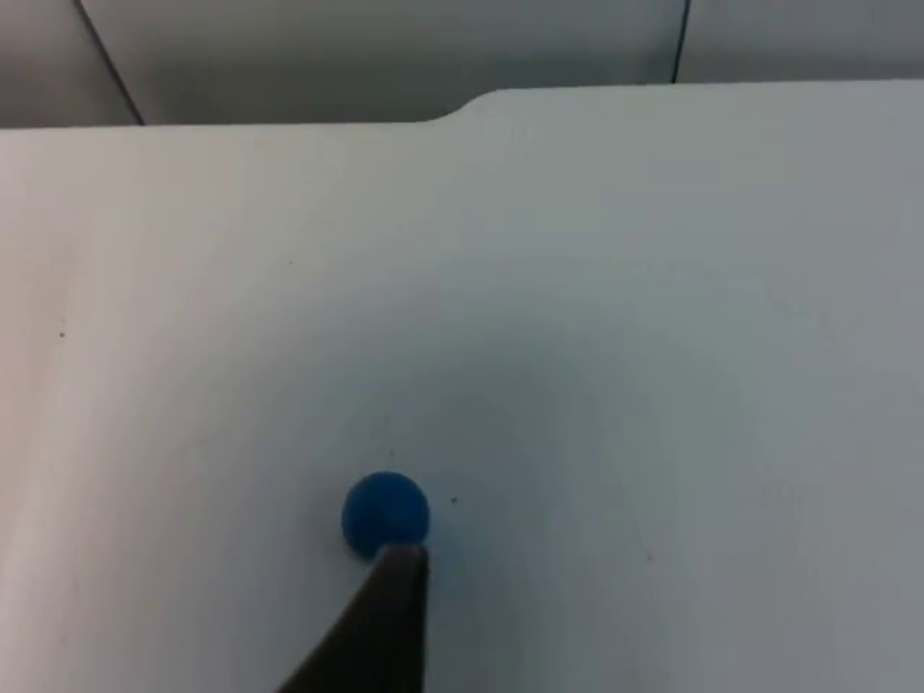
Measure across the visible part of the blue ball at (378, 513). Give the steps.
True span ≈ 4.2 cm
Edges: (342, 527), (425, 497)
Apparent span = √((425 − 342)² + (527 − 497)²) = 88 px
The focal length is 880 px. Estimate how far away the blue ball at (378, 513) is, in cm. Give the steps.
Depth = focal length × true span ÷ apparent span = 880 × 4.2 ÷ 88 = 42.0 cm
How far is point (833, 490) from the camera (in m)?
0.45
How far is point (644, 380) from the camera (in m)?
0.49
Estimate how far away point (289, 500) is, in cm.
46.6
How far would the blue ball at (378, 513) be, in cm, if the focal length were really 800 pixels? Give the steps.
Depth = focal length × true span ÷ apparent span = 800 × 4.2 ÷ 88 = 38.2 cm
